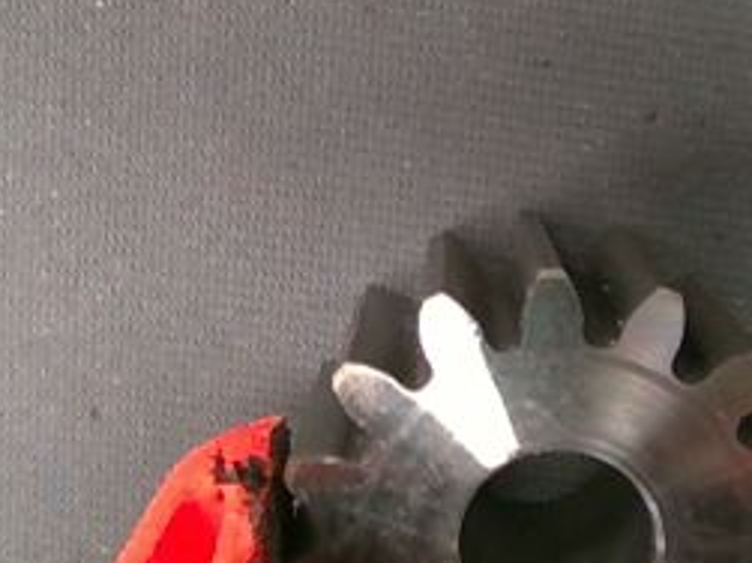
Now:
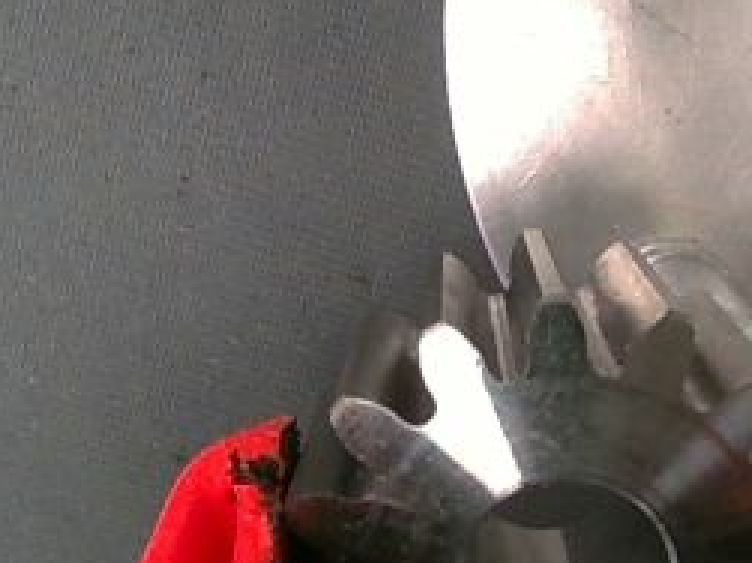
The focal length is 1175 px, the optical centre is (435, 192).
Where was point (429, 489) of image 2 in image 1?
moved
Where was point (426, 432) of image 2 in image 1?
moved
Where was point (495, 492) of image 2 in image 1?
moved
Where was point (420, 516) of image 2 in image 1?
moved
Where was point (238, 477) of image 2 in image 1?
on the gripper
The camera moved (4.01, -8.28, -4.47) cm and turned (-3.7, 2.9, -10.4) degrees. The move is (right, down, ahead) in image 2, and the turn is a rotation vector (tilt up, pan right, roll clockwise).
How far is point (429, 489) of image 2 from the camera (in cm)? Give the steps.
In image 1: it moved, so can't triangulate
Depth ~ 8.2 cm
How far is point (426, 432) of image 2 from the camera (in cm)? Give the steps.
In image 1: it moved, so can't triangulate
Depth ~ 8.2 cm
